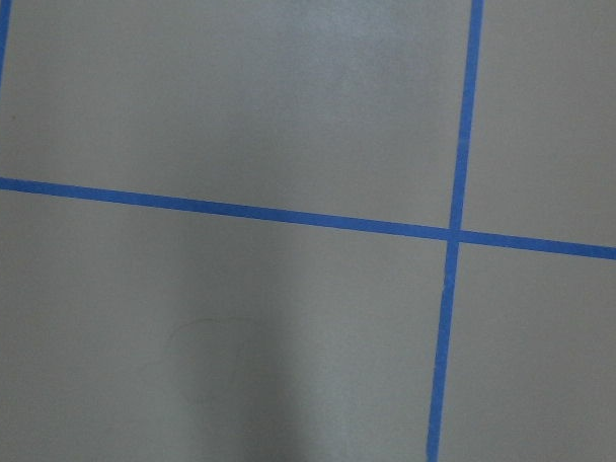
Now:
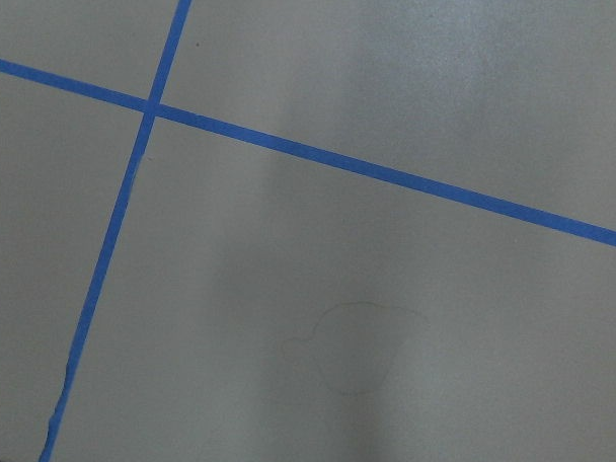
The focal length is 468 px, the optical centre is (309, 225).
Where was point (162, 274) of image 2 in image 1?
[23, 329]
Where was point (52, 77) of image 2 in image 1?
out of view
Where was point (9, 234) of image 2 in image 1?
out of view
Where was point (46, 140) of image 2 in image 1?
out of view
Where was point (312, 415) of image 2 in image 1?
[181, 424]
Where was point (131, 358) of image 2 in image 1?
[9, 411]
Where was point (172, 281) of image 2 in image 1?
[33, 334]
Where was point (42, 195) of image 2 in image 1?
out of view
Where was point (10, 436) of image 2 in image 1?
out of view
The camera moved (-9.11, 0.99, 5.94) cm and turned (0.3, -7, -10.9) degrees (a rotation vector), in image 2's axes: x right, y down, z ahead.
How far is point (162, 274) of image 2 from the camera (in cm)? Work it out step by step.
Same point in image 1: (23, 329)
Lens distortion: small
Without the rotation = (23, 329) rotated by (-0.3, 7, 10.9) degrees = (83, 278)
Parallax in x = 83 - 162 = -79 px
Pixels from centre = 83 - 309 = -226 px
Depth = (focal length × move right - pixels from centre × move ahead) / parallax = (468 × (-9.11) - (-226) × 5.94) / (-79) = (-4263.48 - (-1342.44)) / (-79) = -2921.04 / (-79) = 37.0 cm
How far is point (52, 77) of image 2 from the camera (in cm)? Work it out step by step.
Same point in image 1: out of view, so can't triangulate
Depth by eye ≈ 37.8 cm
